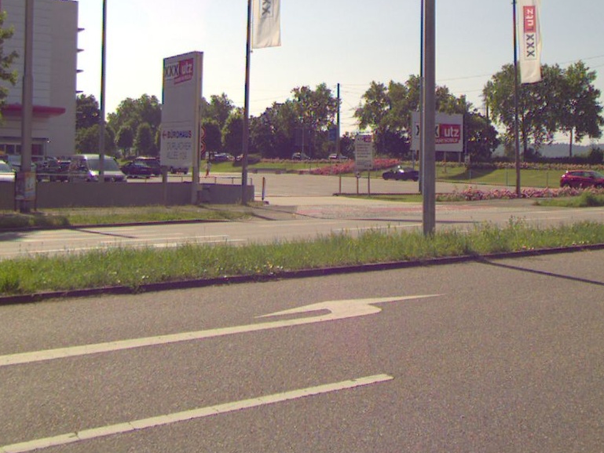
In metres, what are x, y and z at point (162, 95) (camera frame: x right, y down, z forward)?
(-5.71, -5.11, 30.91)

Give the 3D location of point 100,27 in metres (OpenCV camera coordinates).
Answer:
(-8.96, -8.47, 33.39)

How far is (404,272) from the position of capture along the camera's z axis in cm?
937

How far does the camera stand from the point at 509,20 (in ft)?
127

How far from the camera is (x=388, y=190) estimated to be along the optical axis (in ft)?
134

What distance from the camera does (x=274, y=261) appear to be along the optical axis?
29.7 feet

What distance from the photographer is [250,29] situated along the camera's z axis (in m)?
29.6

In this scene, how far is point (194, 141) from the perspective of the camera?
2899 cm

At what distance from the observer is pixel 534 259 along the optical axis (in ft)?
34.3

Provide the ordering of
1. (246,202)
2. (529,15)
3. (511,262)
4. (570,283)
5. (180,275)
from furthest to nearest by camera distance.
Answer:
1. (529,15)
2. (246,202)
3. (511,262)
4. (570,283)
5. (180,275)

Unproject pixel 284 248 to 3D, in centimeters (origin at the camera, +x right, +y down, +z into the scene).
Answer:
(-22, 25, 954)

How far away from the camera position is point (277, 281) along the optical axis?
8472mm

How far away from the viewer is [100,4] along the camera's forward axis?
33.3 metres

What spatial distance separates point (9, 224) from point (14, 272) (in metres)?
13.5

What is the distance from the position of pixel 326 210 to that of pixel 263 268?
17.9 m

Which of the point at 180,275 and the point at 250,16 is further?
the point at 250,16

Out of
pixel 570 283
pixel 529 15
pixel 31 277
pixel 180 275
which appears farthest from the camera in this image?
pixel 529 15

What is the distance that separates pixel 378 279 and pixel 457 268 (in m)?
1.39

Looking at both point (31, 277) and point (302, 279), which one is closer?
point (31, 277)

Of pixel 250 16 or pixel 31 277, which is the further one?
pixel 250 16

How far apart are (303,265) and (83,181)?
84.9 ft

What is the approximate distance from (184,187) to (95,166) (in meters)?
4.26

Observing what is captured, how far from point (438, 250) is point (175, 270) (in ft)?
12.7
